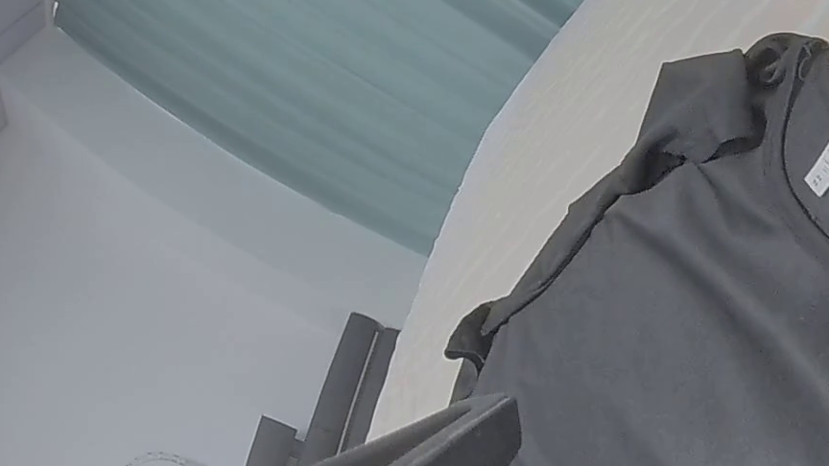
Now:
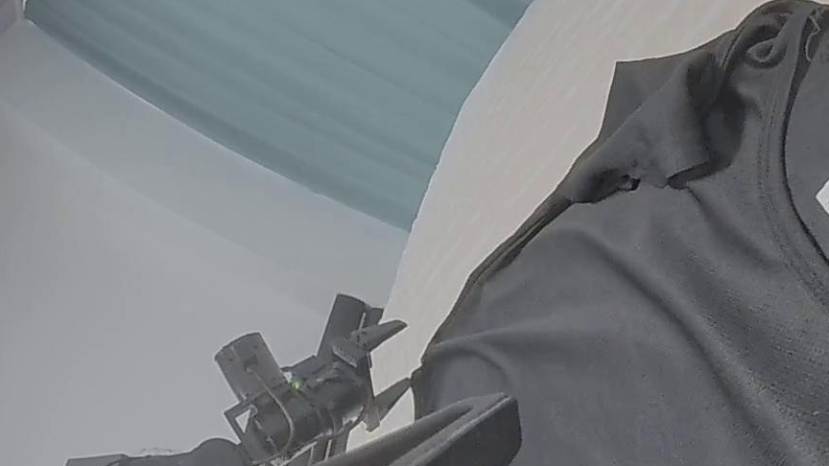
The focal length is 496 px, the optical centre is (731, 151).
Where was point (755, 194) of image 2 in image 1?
[761, 178]
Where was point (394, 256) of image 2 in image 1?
[415, 273]
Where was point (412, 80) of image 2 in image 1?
[433, 106]
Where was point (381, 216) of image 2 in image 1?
[396, 237]
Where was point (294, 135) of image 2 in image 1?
[315, 155]
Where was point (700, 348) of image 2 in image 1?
[715, 297]
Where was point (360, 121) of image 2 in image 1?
[380, 144]
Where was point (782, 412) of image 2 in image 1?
[776, 330]
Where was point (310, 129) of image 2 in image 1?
[331, 150]
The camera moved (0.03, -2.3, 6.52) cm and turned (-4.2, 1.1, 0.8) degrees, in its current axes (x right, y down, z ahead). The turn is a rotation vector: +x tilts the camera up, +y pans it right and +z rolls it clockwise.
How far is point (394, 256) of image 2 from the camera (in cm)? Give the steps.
In image 1: (415, 273)
Lens distortion: too large to triangulate
Estimated depth ≈ 228.1 cm
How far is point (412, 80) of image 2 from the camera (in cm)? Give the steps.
In image 1: (433, 106)
Lens distortion: too large to triangulate
Estimated depth ≈ 178.9 cm
